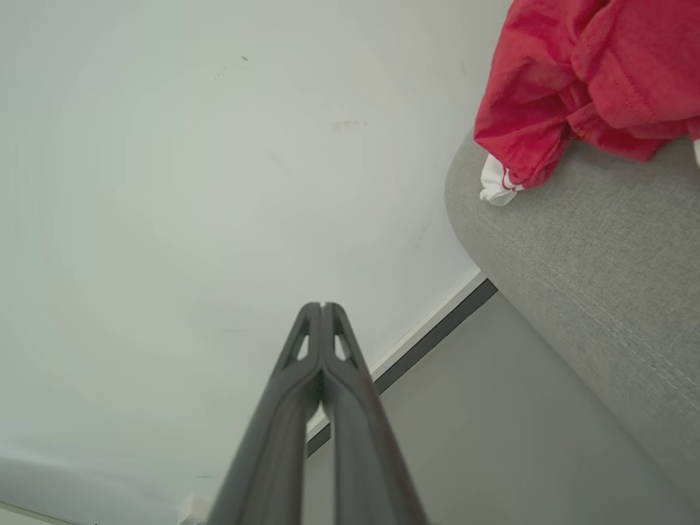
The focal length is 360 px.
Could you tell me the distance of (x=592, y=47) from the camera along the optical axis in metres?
0.18

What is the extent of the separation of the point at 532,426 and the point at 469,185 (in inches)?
15.32

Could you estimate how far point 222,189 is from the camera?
56.1cm

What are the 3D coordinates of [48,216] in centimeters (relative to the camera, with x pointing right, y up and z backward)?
(-49.1, 7.6, -53.8)

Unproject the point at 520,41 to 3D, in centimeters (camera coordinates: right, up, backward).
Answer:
(9.9, 12.9, -22.1)

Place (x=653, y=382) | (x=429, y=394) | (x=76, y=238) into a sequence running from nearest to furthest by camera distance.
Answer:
(x=653, y=382)
(x=76, y=238)
(x=429, y=394)

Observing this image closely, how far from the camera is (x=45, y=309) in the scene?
1.993ft

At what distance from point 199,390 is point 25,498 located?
690 mm

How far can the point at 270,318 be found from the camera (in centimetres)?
68.2

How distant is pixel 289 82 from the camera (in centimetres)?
51.0

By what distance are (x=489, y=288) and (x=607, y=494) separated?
0.38 m

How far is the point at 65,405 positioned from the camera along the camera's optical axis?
0.71 meters

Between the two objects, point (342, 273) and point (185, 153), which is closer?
point (185, 153)

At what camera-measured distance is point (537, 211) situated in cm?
28.3

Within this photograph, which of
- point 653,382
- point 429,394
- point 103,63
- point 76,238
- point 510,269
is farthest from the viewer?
point 429,394

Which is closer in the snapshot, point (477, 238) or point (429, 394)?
point (477, 238)

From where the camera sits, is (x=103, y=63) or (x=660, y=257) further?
(x=103, y=63)

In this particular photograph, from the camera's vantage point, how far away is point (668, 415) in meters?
0.18

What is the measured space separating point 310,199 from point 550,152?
0.40m

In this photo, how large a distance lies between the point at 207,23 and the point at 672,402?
591mm

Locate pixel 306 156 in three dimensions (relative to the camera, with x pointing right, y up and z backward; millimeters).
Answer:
(-70, 164, -558)

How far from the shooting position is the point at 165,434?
0.79 metres
